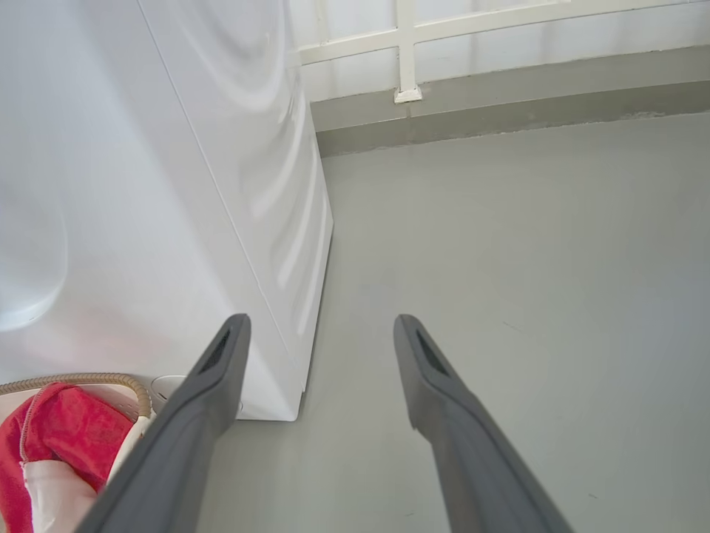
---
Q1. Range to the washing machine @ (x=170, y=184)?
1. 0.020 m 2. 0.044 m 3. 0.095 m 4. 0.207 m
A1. 4

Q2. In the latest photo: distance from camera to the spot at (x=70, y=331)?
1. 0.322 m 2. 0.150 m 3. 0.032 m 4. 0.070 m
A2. 1

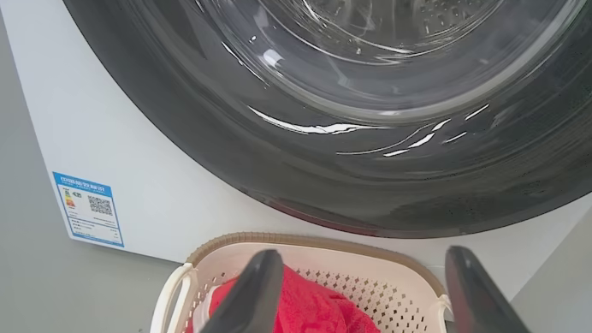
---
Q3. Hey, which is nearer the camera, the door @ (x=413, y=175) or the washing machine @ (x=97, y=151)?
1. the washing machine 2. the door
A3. 2

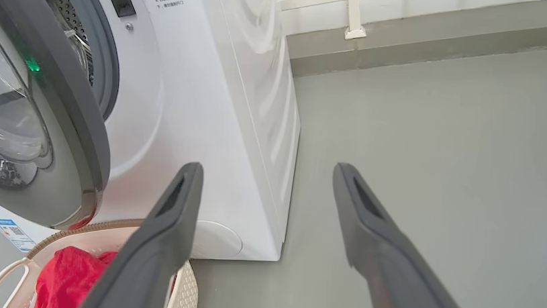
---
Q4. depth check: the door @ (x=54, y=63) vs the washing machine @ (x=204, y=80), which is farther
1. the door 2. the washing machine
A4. 2

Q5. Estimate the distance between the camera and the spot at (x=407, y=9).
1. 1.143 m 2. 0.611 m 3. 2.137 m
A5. 1

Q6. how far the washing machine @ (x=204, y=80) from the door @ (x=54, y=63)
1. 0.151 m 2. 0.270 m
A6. 1

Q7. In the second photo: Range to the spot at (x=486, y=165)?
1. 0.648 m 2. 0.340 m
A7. 2

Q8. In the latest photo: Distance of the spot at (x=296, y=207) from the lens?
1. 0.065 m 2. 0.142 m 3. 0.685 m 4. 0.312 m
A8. 3

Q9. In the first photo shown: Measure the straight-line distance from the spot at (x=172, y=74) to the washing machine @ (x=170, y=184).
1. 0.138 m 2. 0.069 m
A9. 2

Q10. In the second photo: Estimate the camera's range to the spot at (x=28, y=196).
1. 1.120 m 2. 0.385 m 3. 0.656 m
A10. 3

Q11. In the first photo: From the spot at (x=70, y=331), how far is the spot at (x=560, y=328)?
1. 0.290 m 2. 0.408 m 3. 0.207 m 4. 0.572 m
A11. 4

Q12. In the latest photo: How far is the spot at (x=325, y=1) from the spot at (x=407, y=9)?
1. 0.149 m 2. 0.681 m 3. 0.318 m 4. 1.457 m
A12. 3

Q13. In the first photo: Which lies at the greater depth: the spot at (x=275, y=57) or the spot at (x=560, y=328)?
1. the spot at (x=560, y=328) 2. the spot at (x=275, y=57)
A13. 1

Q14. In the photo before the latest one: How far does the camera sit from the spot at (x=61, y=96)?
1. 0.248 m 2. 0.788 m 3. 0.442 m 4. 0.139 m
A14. 3

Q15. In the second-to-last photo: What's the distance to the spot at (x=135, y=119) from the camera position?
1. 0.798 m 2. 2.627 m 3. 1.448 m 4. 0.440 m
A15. 4

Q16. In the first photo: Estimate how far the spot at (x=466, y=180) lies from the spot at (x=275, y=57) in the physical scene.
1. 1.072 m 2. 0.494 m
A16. 2

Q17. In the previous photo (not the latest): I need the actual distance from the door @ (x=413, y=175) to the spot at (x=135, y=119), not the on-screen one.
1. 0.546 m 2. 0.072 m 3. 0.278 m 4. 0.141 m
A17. 3

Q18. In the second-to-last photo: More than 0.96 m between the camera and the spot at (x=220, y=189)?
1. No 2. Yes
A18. 1

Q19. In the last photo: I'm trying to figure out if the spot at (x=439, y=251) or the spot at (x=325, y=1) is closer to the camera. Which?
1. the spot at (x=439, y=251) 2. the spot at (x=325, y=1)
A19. 1

